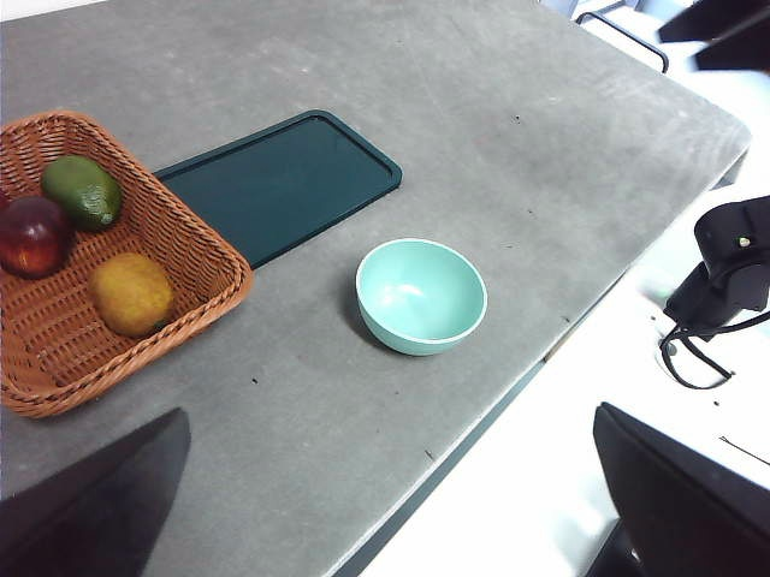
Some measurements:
Compute the distance along the gripper's forward axis from the finger tips to the wicker basket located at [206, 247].
Answer: 34.3 centimeters
If the gripper moves 20 centimeters in the direction it points, is it still short of the dark red fruit, or not? Return a boolean.
Answer: true
How far to the left or right of where the gripper is pointing is the wicker basket?
Answer: 16.1 centimeters to the left
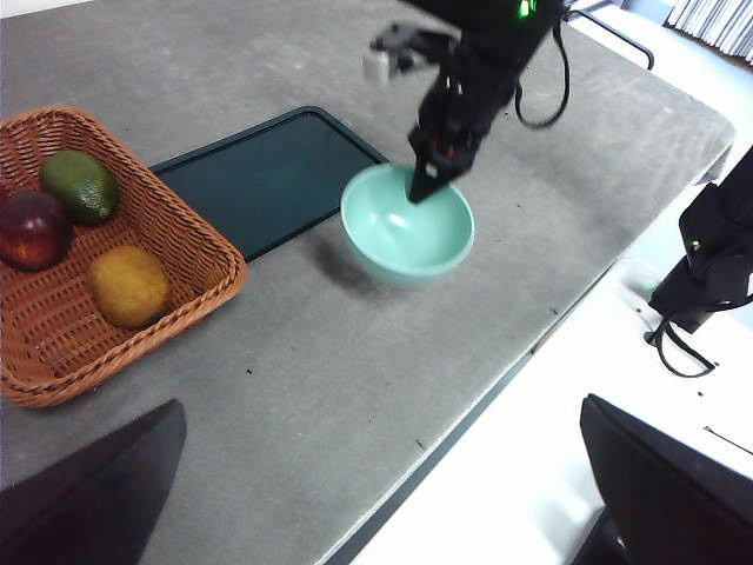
Compute the distance along the gripper's forward axis from the finger tips to the brown wicker basket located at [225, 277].
Answer: 31.6 centimeters
If the gripper moves 20 centimeters in the direction it points, is it still short of the dark red-purple fruit, or not? Return a boolean.
Answer: true
How far to the left or right of where the gripper is pointing is the brown wicker basket?
Answer: 13.5 centimeters to the left
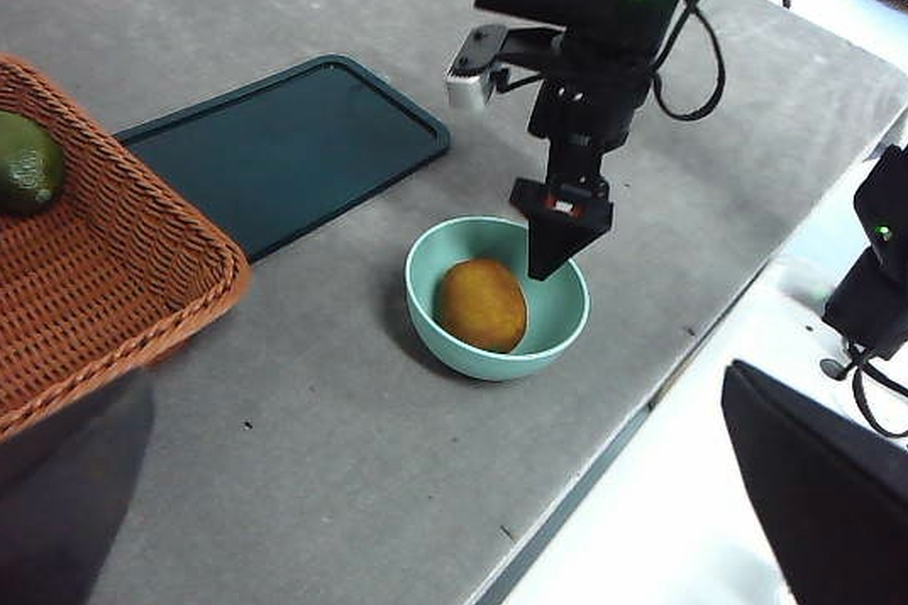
Compute the distance along the gripper's forward axis from the finger tips to the brown wicker basket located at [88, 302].
Answer: 31.7 centimeters
If the gripper moves 60 centimeters in the direction it points, is it still short of the orange-brown fruit, or not? Return a boolean.
Answer: false
How far to the left or right of where the gripper is pointing is the orange-brown fruit?
Answer: 2.5 centimeters to the right
